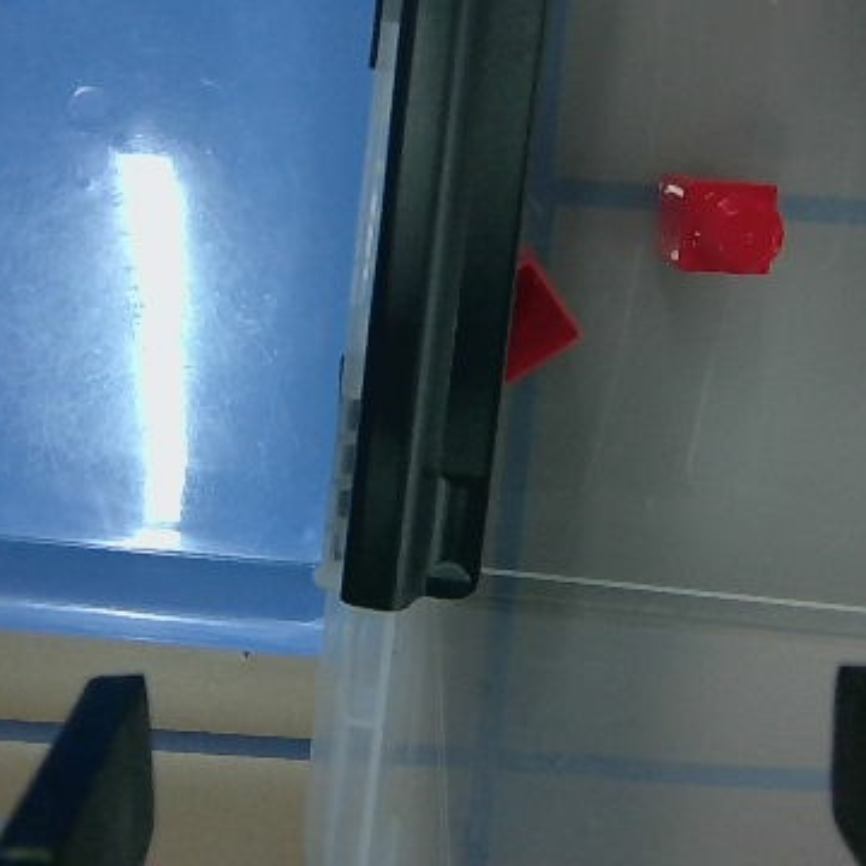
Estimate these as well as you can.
how much to nudge the hand left or right for the tiny bright red plastic block @ (720, 227)
Give it in centimeters. -> right: 9.2
Along the gripper's pointing direction, how far is the fingertip plane from the tiny bright red plastic block @ (720, 227)? Give it in centimeters. Number only. -> 21.5
